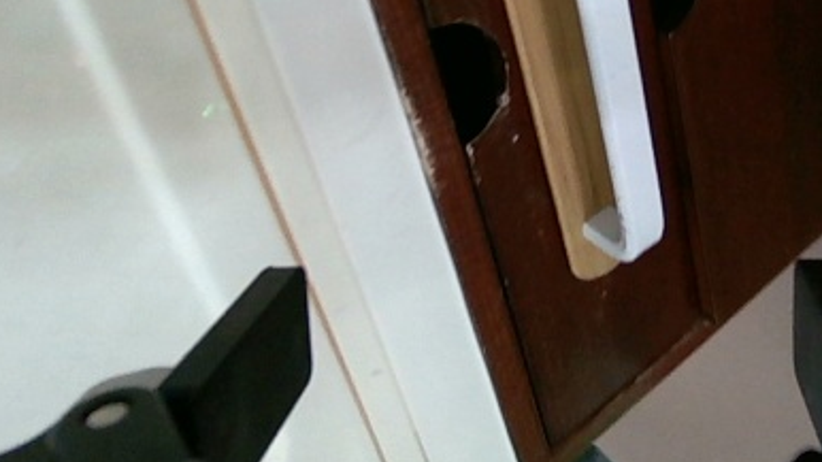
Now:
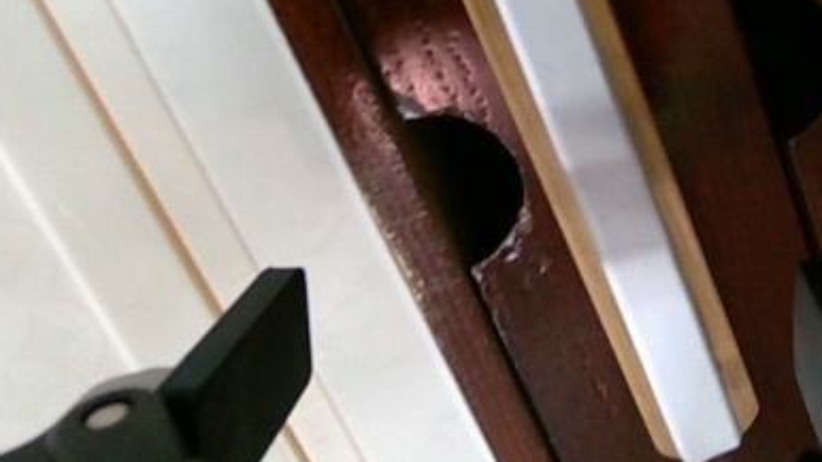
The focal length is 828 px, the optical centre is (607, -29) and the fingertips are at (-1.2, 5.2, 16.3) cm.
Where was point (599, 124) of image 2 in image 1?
[617, 11]
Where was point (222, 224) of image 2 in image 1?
[287, 121]
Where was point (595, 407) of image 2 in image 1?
[534, 249]
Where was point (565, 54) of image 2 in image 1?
out of view
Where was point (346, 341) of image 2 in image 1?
[371, 216]
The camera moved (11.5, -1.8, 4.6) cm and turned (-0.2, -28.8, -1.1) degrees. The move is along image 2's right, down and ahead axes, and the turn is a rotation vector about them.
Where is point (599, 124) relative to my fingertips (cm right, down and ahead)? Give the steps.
In image 1: (617, 11)
Lens distortion: small
Corrected for the turn = (617, 11) rotated by (0.2, 28.8, 1.1) degrees = (1074, 18)
Parallax in x = 1074 - 599 = 475 px
Pixels from centre = 1074 - 607 = 467 px
Depth = (focal length * move right - pixels from centre * move ahead) / parallax = (828 * 11.5 - 467 * 4.6) / 475 = (9522 - 2148.2) / 475 = 7373.8 / 475 = 15.5 cm
Right of the camera = (x - centre x) * depth / focal length = (599 - 607) * 15.5 / 828 = -0.1 cm
Down from the camera = (y - centre y) * depth / focal length = (124 - (-29)) * 15.5 / 828 = 2.9 cm
Offset = (right, down, depth) - fingertips = (-0.1, 2.9, 15.5) - (-1.2, 5.2, 16.3) = (1.1, -2.3, -0.8) cm
If I closed now, would that point be between the fingertips? no
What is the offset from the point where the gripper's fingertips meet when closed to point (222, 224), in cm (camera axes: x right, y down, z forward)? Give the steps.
In image 1: (287, 121)
Lens distortion: small
Corrected for the turn = (287, 121) rotated by (0.2, 28.8, 1.1) degrees = (716, 107)
Parallax in x = 716 - 222 = 494 px
Pixels from centre = 716 - 607 = 109 px
Depth = (focal length * move right - pixels from centre * move ahead) / parallax = (828 * 11.5 - 109 * 4.6) / 494 = (9522 - 501.4) / 494 = 9020.6 / 494 = 18.3 cm
Right of the camera = (x - centre x) * depth / focal length = (222 - 607) * 18.3 / 828 = -8.5 cm
Down from the camera = (y - centre y) * depth / focal length = (224 - (-29)) * 18.3 / 828 = 5.6 cm
Offset = (right, down, depth) - fingertips = (-8.5, 5.6, 18.3) - (-1.2, 5.2, 16.3) = (-7.3, 0.4, 2.0) cm
If I closed now, would that point be between the fingertips? no
